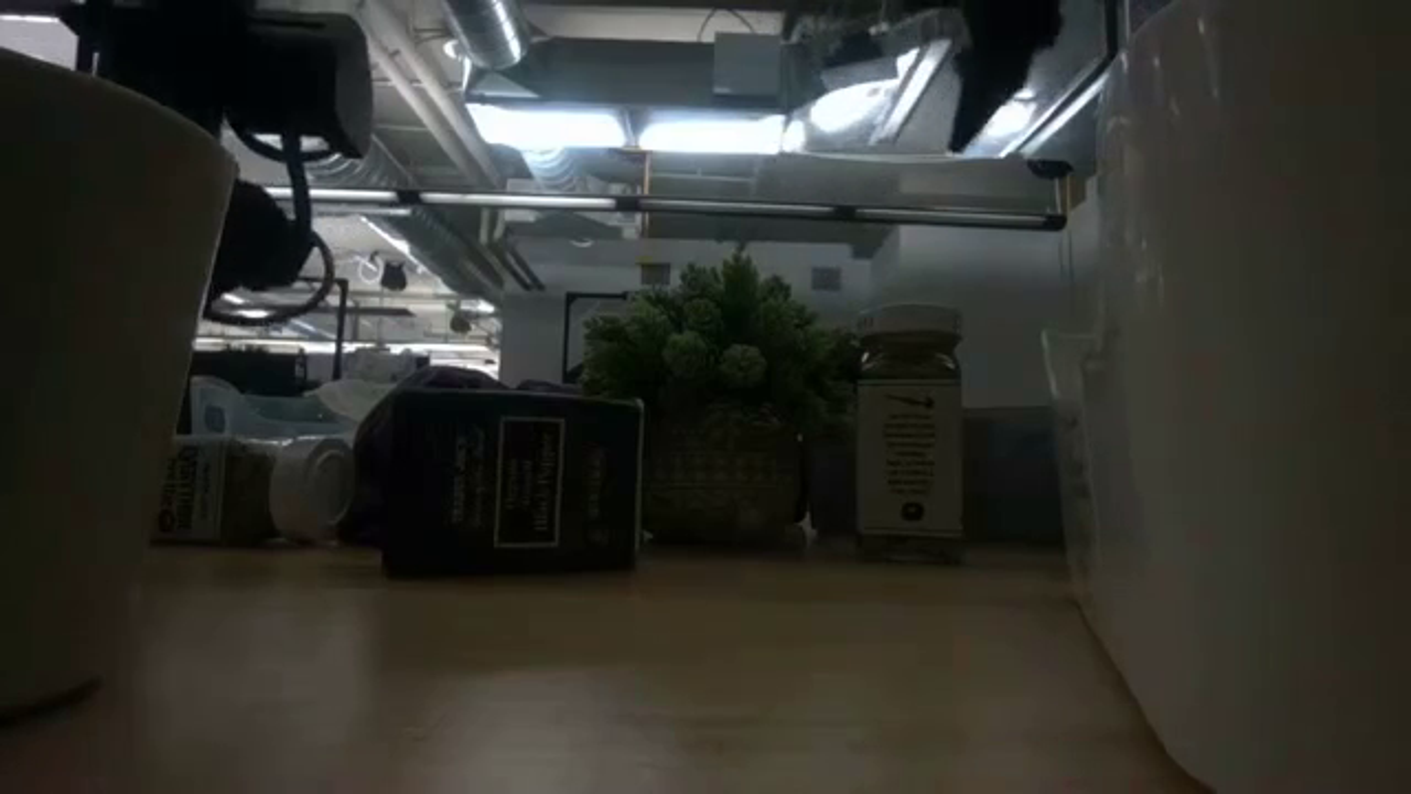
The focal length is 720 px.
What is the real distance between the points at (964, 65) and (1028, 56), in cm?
8.3
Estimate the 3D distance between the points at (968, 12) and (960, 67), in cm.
8.5
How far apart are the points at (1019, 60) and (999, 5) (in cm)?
3.7
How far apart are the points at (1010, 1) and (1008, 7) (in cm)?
0.5
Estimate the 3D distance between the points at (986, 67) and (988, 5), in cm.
3.7
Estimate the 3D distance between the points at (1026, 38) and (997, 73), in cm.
2.5
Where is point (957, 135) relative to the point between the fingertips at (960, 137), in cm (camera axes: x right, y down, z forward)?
0.6, -0.9, 2.2
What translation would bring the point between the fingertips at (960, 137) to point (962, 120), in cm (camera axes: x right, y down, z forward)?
-0.8, -0.2, -2.7
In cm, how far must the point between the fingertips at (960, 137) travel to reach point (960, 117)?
2.9
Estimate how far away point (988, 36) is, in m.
0.467
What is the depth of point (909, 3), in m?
0.528
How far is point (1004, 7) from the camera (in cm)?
44.5
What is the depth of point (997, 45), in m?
0.468
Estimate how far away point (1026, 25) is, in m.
0.452
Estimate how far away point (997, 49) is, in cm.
46.8
